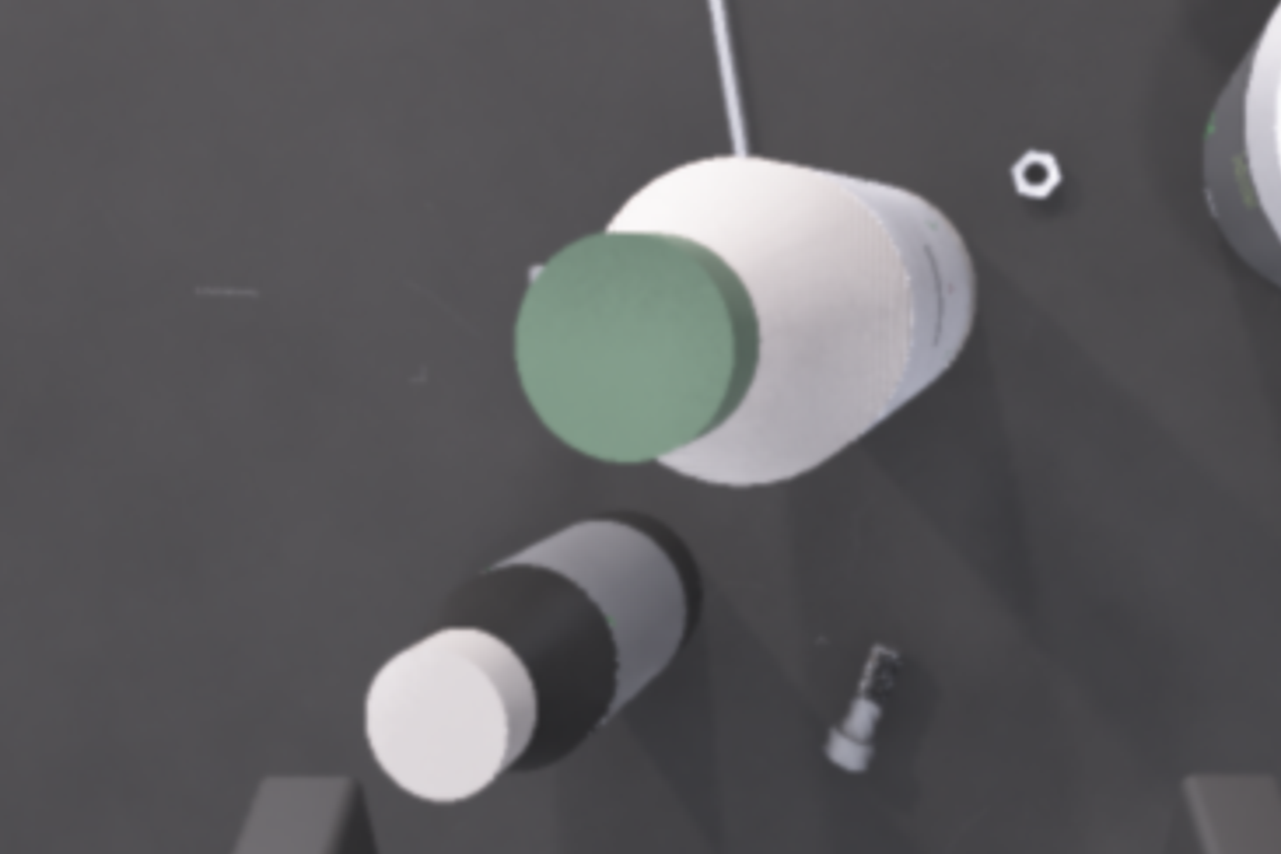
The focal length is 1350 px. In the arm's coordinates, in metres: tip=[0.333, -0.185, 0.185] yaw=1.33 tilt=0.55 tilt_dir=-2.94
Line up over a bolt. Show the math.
Bolt: at (866, 708)
Where the gripper would land: (1000, 450)
Offset right in the picture ≈ -0.032 m
Offset up in the picture ≈ -0.064 m
Picture right, in the arm's axes = (cos(yaw), sin(yaw)) = (cos(1.33), sin(1.33)) = (0.238, 0.971)
Picture up, in the arm's axes = (-sin(yaw), cos(yaw)) = (-0.971, 0.238)
Move = offset right × picture right + offset up × picture up = -0.032 × (0.238, 0.971) + (-0.064) × (-0.971, 0.238) = (0.055, -0.046) m
Goal = tip + move = (0.333, -0.185) + (0.055, -0.046) = (0.388, -0.231) m
Distance to move = √(0.055² + (-0.046)²) = 0.072 m
Lined up before the move (within 0.02 m)? 0.072 ≥ 0.02, so no
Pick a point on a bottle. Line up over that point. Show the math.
Bottle: at (687, 323)
Where the gripper would land: (1000, 450)
Offset right in the picture ≈ -0.025 m
Offset up in the picture ≈ 0.041 m
Picture right, in the arm's axes = (cos(yaw), sin(yaw)) = (cos(1.33), sin(1.33)) = (0.238, 0.971)
Picture up, in the arm's axes = (-sin(yaw), cos(yaw)) = (-0.971, 0.238)
Move = offset right × picture right + offset up × picture up = -0.025 × (0.238, 0.971) + 0.041 × (-0.971, 0.238) = (-0.046, -0.015) m
Goal = tip + move = (0.333, -0.185) + (-0.046, -0.015) = (0.287, -0.200) m
Distance to move = √((-0.046)² + (-0.015)²) = 0.048 m
Lined up before the move (within 0.02 m)? 0.048 ≥ 0.02, so no
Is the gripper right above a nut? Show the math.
Nut: at (1027, 162)
Where the gripper would land: (1000, 450)
Offset right in the picture ≈ 0.006 m
Offset up in the picture ≈ 0.071 m
Picture right, in the arm's axes = (cos(yaw), sin(yaw)) = (cos(1.33), sin(1.33)) = (0.238, 0.971)
Picture up, in the arm's axes = (-sin(yaw), cos(yaw)) = (-0.971, 0.238)
Move = offset right × picture right + offset up × picture up = 0.006 × (0.238, 0.971) + 0.071 × (-0.971, 0.238) = (-0.068, 0.023) m
Goal = tip + move = (0.333, -0.185) + (-0.068, 0.023) = (0.265, -0.162) m
Distance to move = √((-0.068)² + 0.023²) = 0.072 m
Lined up (within 0.02 m)? 0.072 ≥ 0.02, so no
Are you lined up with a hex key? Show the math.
Hex key: at (715, 5)
Where the gripper would land: (1000, 450)
Offset right in the picture ≈ -0.072 m
Offset up in the picture ≈ 0.111 m
Picture right, in the arm's axes = (cos(yaw), sin(yaw)) = (cos(1.33), sin(1.33)) = (0.238, 0.971)
Picture up, in the arm's axes = (-sin(yaw), cos(yaw)) = (-0.971, 0.238)
Move = offset right × picture right + offset up × picture up = -0.072 × (0.238, 0.971) + 0.111 × (-0.971, 0.238) = (-0.125, -0.043) m
Goal = tip + move = (0.333, -0.185) + (-0.125, -0.043) = (0.208, -0.228) m
Distance to move = √((-0.125)² + (-0.043)²) = 0.132 m
Lined up (within 0.02 m)? 0.132 ≥ 0.02, so no
